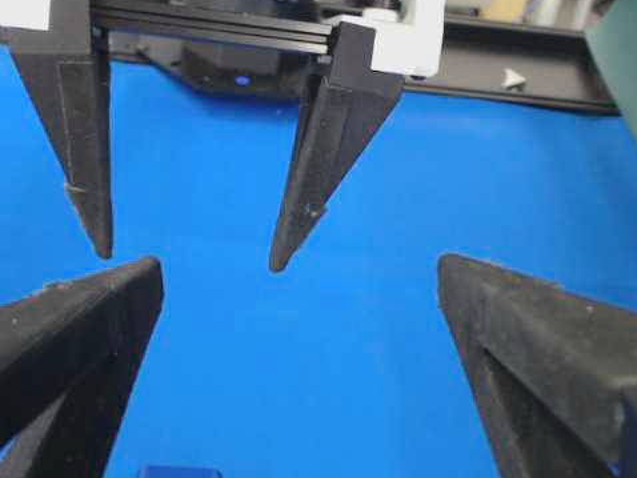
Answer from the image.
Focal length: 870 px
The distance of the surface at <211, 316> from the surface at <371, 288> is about 11.1 cm.
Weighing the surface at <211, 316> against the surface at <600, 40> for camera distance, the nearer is the surface at <211, 316>.
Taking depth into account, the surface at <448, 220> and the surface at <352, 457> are 23.8 cm apart.
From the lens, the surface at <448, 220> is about 65.0 cm away.
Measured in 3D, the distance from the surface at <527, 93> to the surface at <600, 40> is 14.4 cm.
